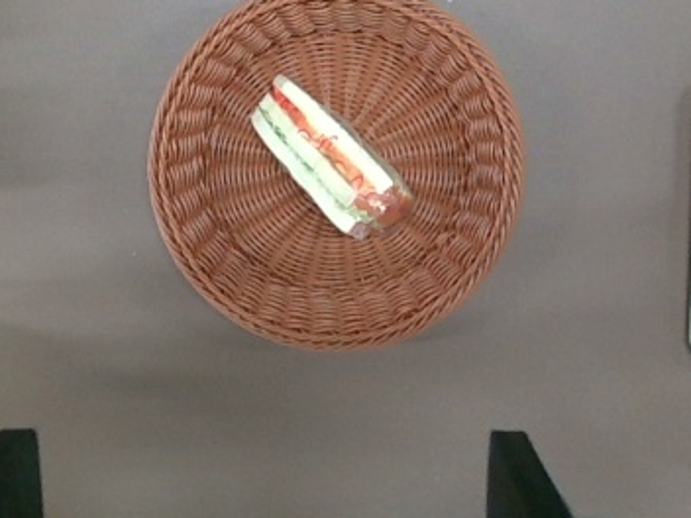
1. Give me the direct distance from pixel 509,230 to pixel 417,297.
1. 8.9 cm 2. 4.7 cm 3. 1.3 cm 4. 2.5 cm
1. 8.9 cm
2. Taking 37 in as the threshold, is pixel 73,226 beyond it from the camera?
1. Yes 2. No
2. No
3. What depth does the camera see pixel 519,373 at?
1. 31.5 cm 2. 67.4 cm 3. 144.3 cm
2. 67.4 cm
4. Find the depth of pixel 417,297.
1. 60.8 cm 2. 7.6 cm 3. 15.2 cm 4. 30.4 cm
1. 60.8 cm
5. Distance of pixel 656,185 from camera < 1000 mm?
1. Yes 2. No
1. Yes
